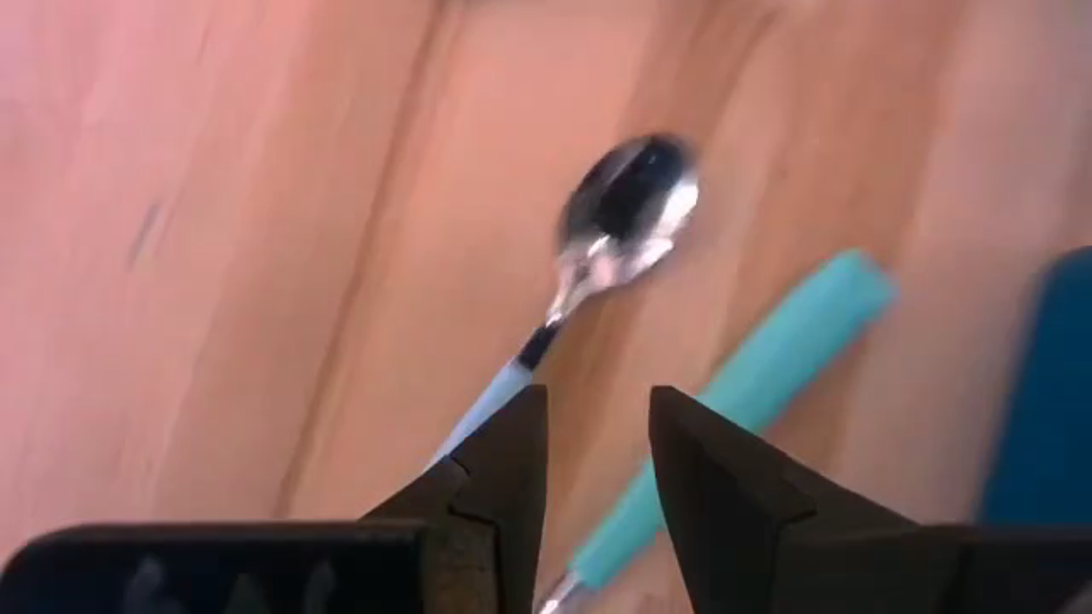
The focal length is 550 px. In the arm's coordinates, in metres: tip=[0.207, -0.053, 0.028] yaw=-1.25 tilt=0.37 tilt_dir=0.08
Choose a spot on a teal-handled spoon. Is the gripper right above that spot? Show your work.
Teal-handled spoon: at (749, 401)
Where the gripper would land: (575, 384)
Gap right in the image ≈ 0.046 m
Gap up in the image ≈ -0.005 m
Image right, in the arm's axes = (cos(yaw), sin(yaw)) = (cos(-1.25), sin(-1.25)) = (0.315, -0.949)
Image up, in the arm's axes = (-sin(yaw), cos(yaw)) = (0.949, 0.315)
Move = gap right * image right + gap up * image up = 0.046 * (0.315, -0.949) + (-0.005) * (0.949, 0.315) = (0.010, -0.045) m
New position = tip + move = (0.207, -0.053) + (0.010, -0.045) = (0.217, -0.098) m
Distance to move = sqrt(0.010^2 + (-0.045)^2) = 0.046 m
Lined up (within 0.02 m)? 0.046 >= 0.02, so no
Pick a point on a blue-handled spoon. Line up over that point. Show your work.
Blue-handled spoon: at (587, 272)
Where the gripper would land: (575, 384)
Gap right in the image ≈ 0.004 m
Gap up in the image ≈ 0.030 m
Image right, in the arm's axes = (cos(yaw), sin(yaw)) = (cos(-1.25), sin(-1.25)) = (0.315, -0.949)
Image up, in the arm's axes = (-sin(yaw), cos(yaw)) = (0.949, 0.315)
Move = gap right * image right + gap up * image up = 0.004 * (0.315, -0.949) + 0.030 * (0.949, 0.315) = (0.030, 0.006) m
New position = tip + move = (0.207, -0.053) + (0.030, 0.006) = (0.237, -0.047) m
Distance to move = sqrt(0.030^2 + 0.006^2) = 0.031 m
Already lined up (within 0.02 m)? 0.031 >= 0.02, so no
